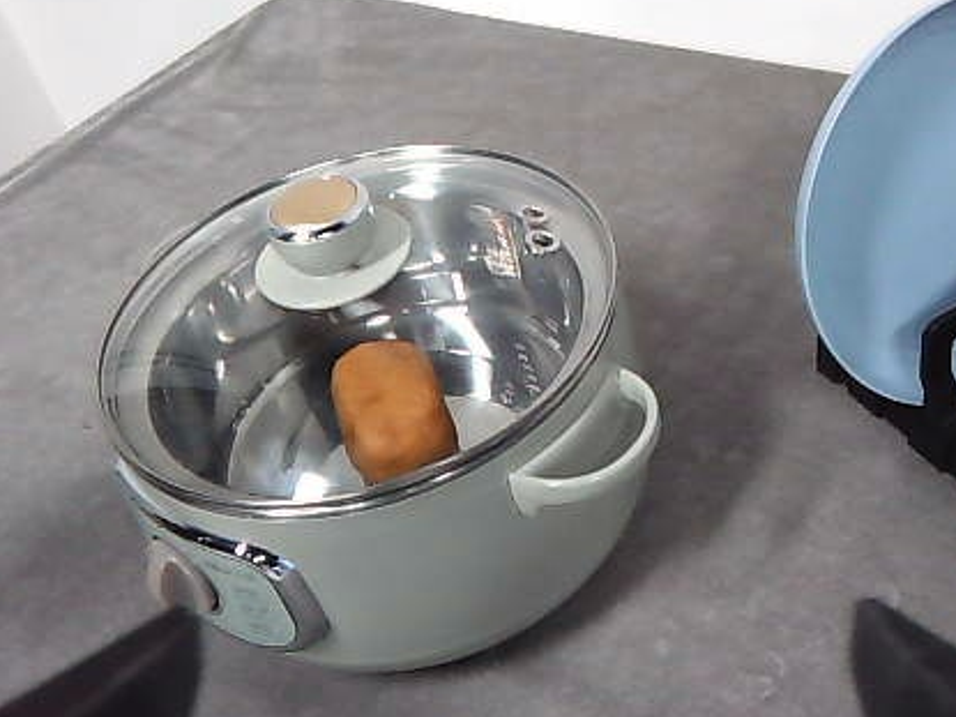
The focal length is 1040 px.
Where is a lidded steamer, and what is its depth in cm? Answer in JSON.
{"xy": [438, 579], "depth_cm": 42.4}
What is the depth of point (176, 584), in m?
0.442
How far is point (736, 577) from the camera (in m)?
0.497
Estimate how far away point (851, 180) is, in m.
0.485
